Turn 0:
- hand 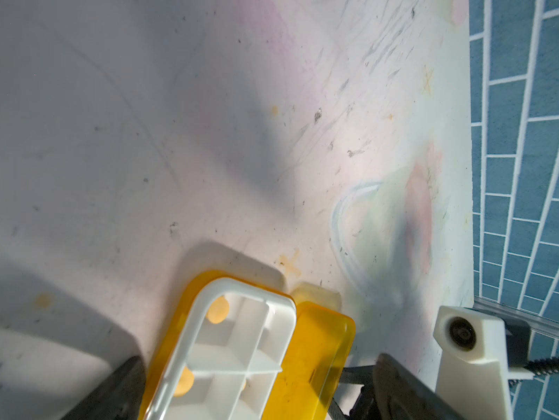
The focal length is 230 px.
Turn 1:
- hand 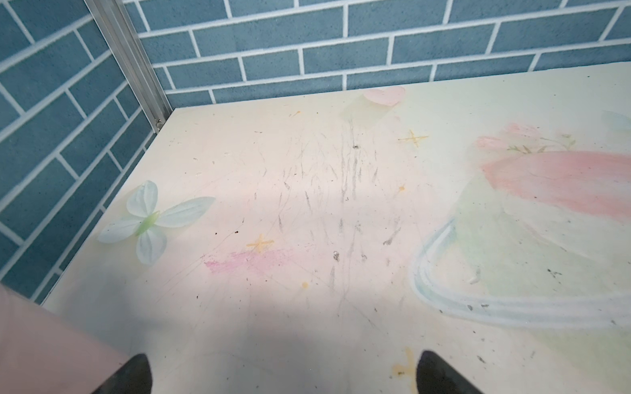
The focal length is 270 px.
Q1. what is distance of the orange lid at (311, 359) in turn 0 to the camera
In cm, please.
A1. 14.2 centimetres.

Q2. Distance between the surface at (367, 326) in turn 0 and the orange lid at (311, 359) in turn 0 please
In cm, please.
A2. 12.4 centimetres.

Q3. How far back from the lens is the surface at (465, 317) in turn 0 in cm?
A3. 16.5 centimetres.

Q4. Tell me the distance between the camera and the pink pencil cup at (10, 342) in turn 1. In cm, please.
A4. 8.8 centimetres.

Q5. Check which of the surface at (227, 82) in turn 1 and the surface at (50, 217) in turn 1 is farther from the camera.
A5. The surface at (227, 82) in turn 1.

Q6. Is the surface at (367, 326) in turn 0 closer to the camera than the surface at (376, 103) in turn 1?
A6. Yes.

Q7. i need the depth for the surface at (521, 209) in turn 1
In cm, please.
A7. 23.9 centimetres.

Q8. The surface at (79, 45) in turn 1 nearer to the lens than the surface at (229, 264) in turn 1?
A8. No.

